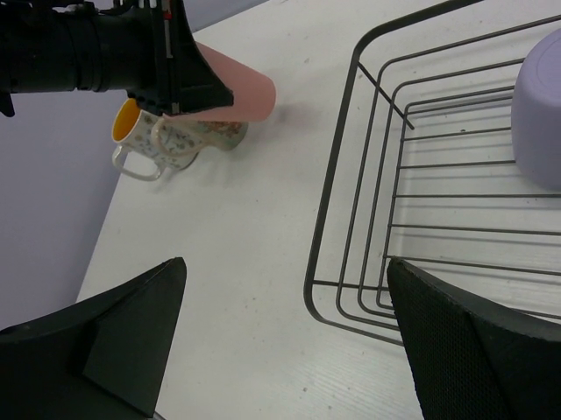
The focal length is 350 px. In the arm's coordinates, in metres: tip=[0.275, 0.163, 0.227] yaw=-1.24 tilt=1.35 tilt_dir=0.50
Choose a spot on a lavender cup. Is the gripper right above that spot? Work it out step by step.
Lavender cup: pixel (543, 114)
Where the gripper would land: (430, 312)
Offset right in the image: about 0.111 m
Offset up in the image: about 0.083 m
Image right, in the arm's axes = (cos(yaw), sin(yaw)) = (cos(-1.24), sin(-1.24)) = (0.325, -0.946)
Image up, in the arm's axes = (-sin(yaw), cos(yaw)) = (0.946, 0.325)
Move = offset right * image right + offset up * image up = 0.111 * (0.325, -0.946) + 0.083 * (0.946, 0.325) = (0.115, -0.078) m
New position = tip + move = (0.275, 0.163) + (0.115, -0.078) = (0.390, 0.085) m
Length of the move = sqrt(0.115^2 + (-0.078)^2) = 0.139 m
Lined up (within 0.02 m)? 0.139 >= 0.02, so no
